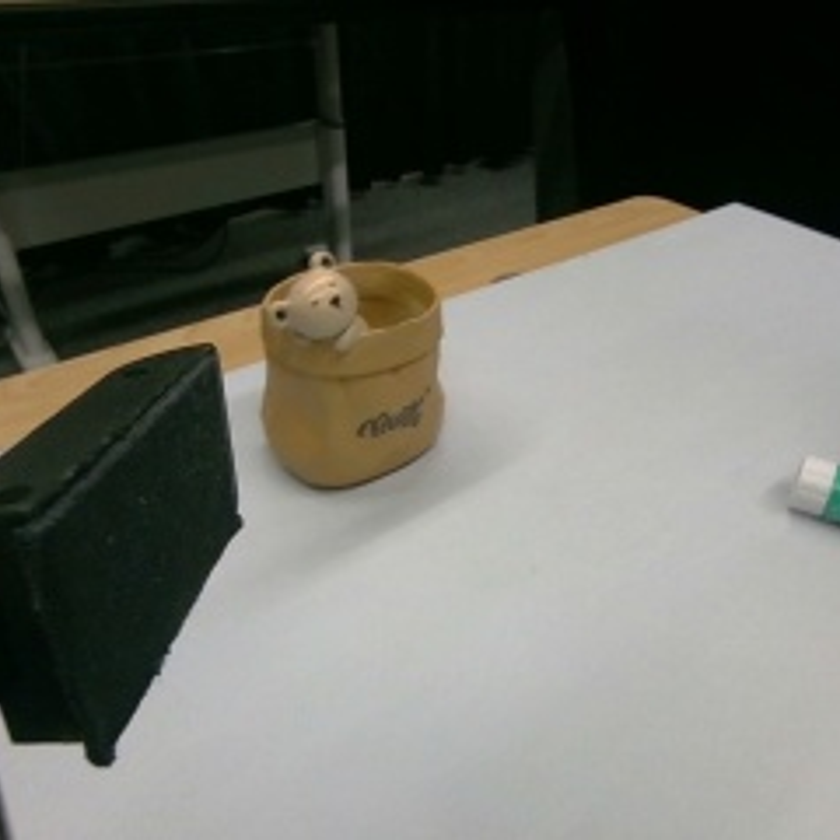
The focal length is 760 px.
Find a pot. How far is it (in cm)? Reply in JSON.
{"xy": [351, 379], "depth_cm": 31.6}
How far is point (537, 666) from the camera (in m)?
0.275
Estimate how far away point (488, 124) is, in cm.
260.2
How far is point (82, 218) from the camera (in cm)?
156.1
